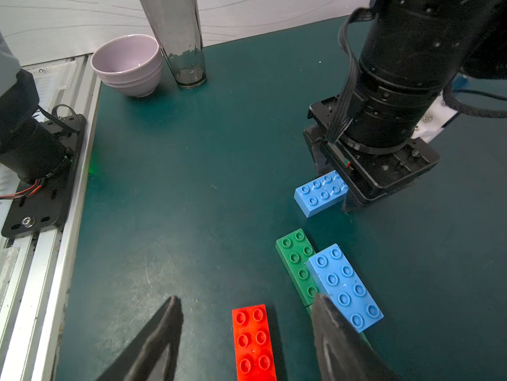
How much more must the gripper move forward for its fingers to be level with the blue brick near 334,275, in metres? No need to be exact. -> 0.08m
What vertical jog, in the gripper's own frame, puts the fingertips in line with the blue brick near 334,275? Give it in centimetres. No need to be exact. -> 7cm down
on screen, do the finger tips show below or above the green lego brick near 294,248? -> below
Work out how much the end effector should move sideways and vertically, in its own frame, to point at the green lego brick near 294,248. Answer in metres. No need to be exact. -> 0.06m to the right, 0.07m down
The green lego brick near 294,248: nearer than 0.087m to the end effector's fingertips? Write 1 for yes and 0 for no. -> 0
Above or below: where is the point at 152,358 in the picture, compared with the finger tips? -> below
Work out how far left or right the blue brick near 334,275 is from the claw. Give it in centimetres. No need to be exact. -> 9cm to the right
